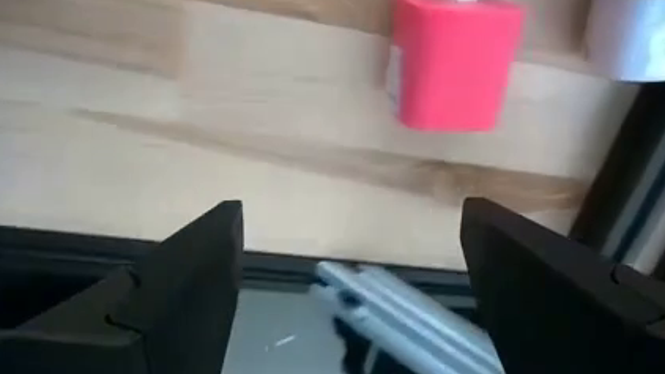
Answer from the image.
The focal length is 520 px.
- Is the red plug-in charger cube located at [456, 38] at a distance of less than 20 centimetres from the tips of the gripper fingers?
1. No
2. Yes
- 2
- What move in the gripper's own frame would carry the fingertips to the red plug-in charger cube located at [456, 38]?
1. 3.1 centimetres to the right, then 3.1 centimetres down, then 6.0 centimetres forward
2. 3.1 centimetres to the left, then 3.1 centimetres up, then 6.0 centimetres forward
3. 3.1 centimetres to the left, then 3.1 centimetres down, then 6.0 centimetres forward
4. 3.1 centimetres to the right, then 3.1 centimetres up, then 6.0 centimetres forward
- 4
